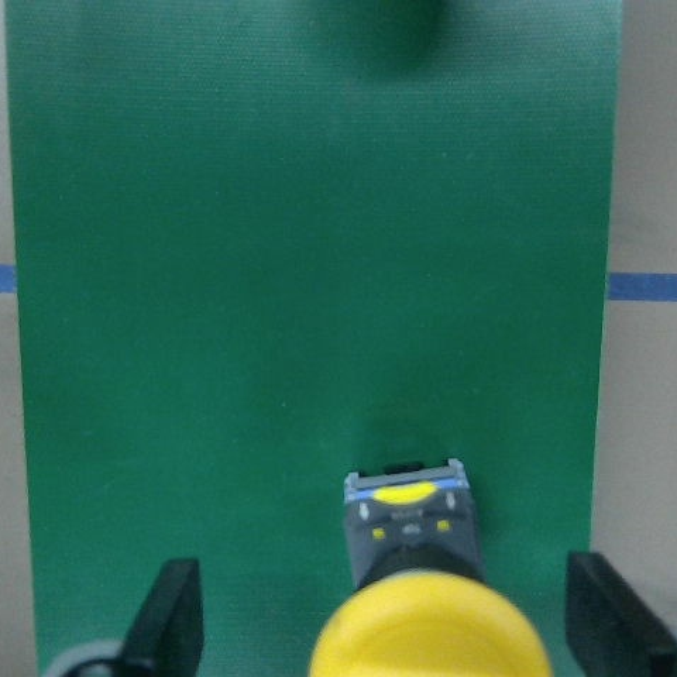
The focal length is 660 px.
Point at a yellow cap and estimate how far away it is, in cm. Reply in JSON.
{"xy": [421, 624], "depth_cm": 13.0}
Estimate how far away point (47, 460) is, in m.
0.170
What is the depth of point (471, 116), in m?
0.160
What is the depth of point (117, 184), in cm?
16.2
